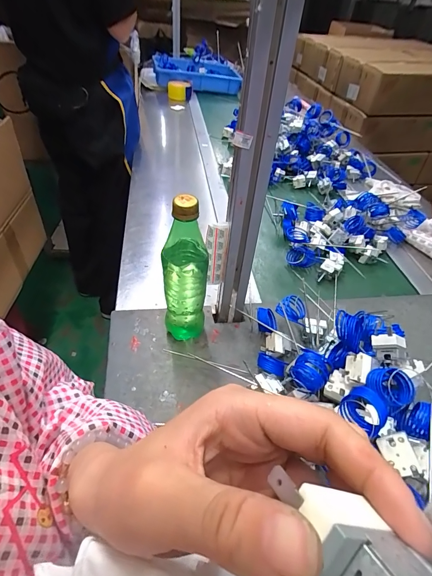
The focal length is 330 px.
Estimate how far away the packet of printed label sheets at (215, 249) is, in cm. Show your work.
Opposite edges: (218, 223), (214, 284)
Actual span: about 9.2 cm
Span in pixels = sqrt((218 - 214)^2 + (284 - 223)^2) = 61 px
Distance = focal length * actual span / span in pixels = 330 * 9.2 / 61 = 49.8 cm
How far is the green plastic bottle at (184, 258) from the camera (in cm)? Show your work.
Opposite edges: (180, 194), (190, 338)
Actual span: about 20.2 cm
Span in pixels = sqrt((190 - 180)^2 + (338 - 194)^2) = 144 px
Distance = focal length * actual span / span in pixels = 330 * 20.2 / 144 = 46.3 cm
